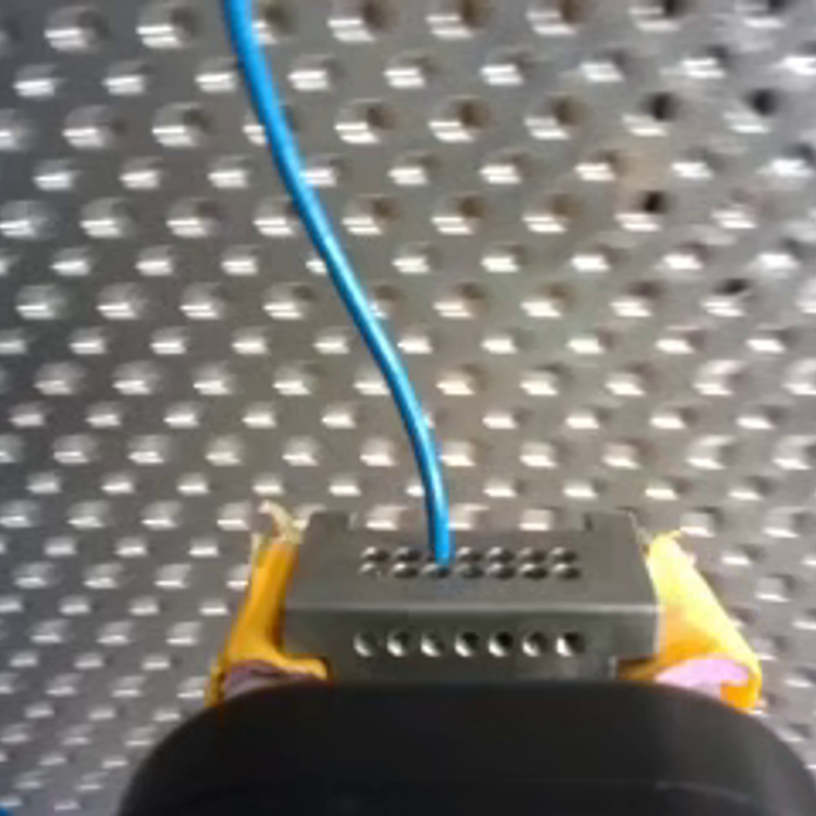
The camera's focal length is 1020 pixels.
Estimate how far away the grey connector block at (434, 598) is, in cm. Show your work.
Real span ≈ 4.1 cm
Opposite edges: (287, 598), (654, 598)
Span in the image = 654 − 287 = 367 px
Distance = focal length × real span ÷ span in the image = 1020 × 4.1 ÷ 367 = 11.4 cm
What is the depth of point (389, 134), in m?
0.217
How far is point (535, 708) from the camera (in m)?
0.081
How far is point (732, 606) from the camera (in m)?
0.267
